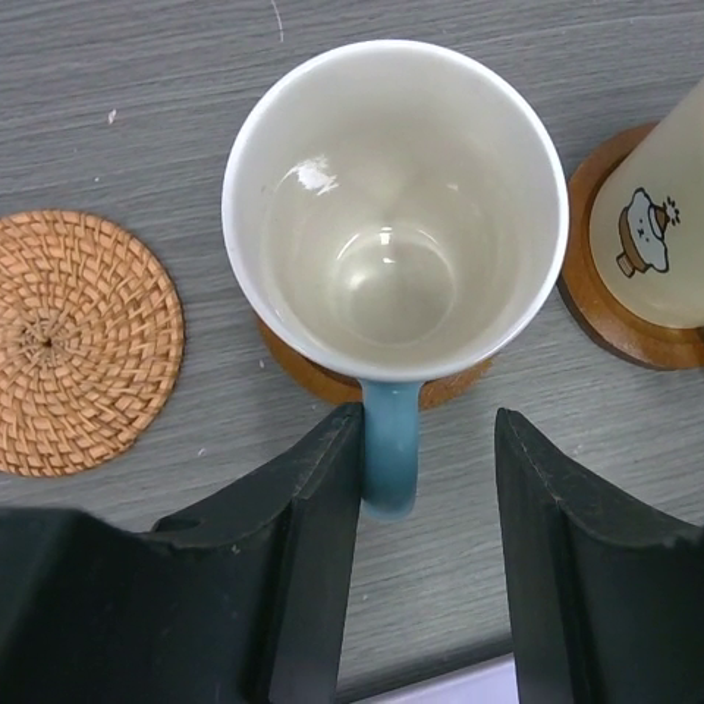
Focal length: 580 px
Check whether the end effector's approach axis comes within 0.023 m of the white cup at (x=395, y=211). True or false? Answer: true
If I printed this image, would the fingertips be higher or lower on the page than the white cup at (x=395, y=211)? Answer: The fingertips are lower in the image.
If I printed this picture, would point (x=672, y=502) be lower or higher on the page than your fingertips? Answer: In the picture, point (x=672, y=502) appears lower than the fingertips.
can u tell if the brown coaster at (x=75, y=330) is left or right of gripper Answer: It's left for the brown coaster at (x=75, y=330).
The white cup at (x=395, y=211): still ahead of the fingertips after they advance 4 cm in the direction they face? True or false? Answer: true
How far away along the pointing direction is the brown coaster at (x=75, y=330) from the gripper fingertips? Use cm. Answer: Looks like 6.8 cm.
